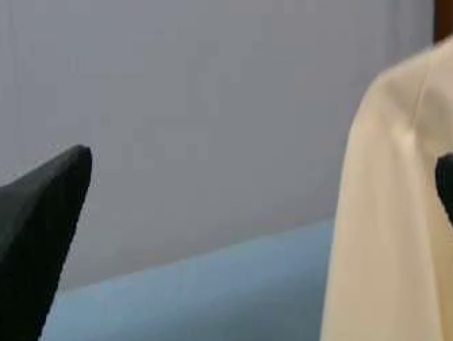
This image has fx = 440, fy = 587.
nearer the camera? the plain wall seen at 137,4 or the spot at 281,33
The plain wall seen at 137,4.
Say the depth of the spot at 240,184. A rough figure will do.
0.73 m from the camera.
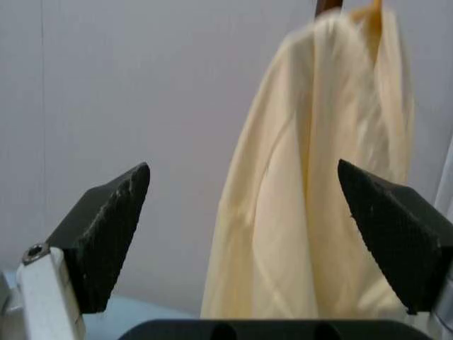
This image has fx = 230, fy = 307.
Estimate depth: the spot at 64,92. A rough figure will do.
0.61 m or so.
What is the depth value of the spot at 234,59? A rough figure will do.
Approximately 0.57 m.
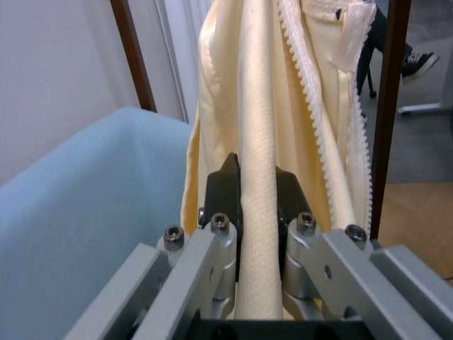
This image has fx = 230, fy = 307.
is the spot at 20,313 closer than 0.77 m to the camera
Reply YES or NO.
YES.
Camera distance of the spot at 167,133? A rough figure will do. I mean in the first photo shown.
Depth: 0.66 m.
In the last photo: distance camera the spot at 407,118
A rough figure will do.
I'd estimate 1.73 m.
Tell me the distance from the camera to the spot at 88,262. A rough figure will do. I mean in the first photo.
Somewhere near 0.61 m.
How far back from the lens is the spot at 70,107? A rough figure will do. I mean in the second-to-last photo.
The camera is 0.62 m from the spot at 70,107.
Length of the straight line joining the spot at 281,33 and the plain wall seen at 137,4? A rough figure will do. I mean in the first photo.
Looks like 0.25 m.
